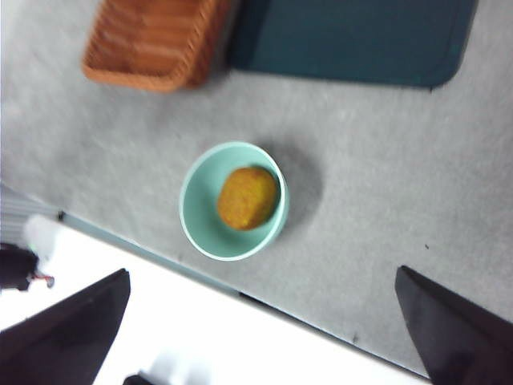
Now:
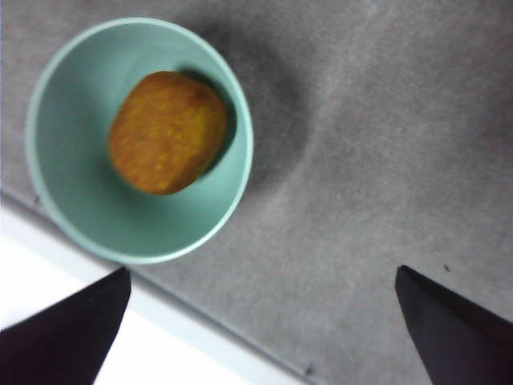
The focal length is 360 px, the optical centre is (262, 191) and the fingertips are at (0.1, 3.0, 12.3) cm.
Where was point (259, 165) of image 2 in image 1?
[299, 208]
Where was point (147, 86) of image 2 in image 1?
[234, 174]
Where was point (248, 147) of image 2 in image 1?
[287, 197]
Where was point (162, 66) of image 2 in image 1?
[241, 166]
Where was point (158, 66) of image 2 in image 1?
[239, 167]
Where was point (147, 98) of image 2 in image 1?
[234, 179]
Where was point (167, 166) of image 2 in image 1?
[245, 210]
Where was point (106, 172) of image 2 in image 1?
[215, 225]
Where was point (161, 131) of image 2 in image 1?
[241, 193]
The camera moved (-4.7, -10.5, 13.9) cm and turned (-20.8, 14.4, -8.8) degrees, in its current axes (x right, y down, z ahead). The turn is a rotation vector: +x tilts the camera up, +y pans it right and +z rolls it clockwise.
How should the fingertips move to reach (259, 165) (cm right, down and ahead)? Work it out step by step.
Same point in image 1: (299, 208)
Lens distortion: small
Without the rotation = (299, 208) rotated by (20.8, -14.4, 8.8) degrees = (214, 71)
Parallax in y = 71 - 165 = -94 px
Pixels from centre = 71 - 191 = -120 px
Depth = (focal length * move down - pixels from centre * move ahead) / parallax = (360 * (-10.5) - (-120) * 13.9) / (-94) = (-3780 - (-1668)) / (-94) = -2112 / (-94) = 22.5 cm
Right of the camera = (x - centre x) * depth / focal length = (259 - 262) * 22.5 / 360 = -0.2 cm
Down from the camera = (y - centre y) * depth / focal length = (165 - 191) * 22.5 / 360 = -1.6 cm
Offset = (right, down, depth) - fingertips = (-0.2, -1.6, 22.5) - (0.1, 3.0, 12.3) = (-0.3, -4.6, 10.2) cm
Between the fingers? no
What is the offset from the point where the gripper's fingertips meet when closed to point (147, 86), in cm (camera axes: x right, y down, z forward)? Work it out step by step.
Same point in image 1: (234, 174)
Lens distortion: small
Without the rotation = (234, 174) rotated by (20.8, -14.4, 8.8) degrees = (146, 17)
Parallax in y = 17 - 86 = -69 px
Pixels from centre = 17 - 191 = -174 px
Depth = (focal length * move down - pixels from centre * move ahead) / parallax = (360 * (-10.5) - (-174) * 13.9) / (-69) = (-3780 - (-2418.6)) / (-69) = -1361.4 / (-69) = 19.7 cm
Right of the camera = (x - centre x) * depth / focal length = (147 - 262) * 19.7 / 360 = -6.3 cm
Down from the camera = (y - centre y) * depth / focal length = (86 - 191) * 19.7 / 360 = -5.7 cm
Offset = (right, down, depth) - fingertips = (-6.3, -5.7, 19.7) - (0.1, 3.0, 12.3) = (-6.4, -8.7, 7.4) cm
Between the fingers? no
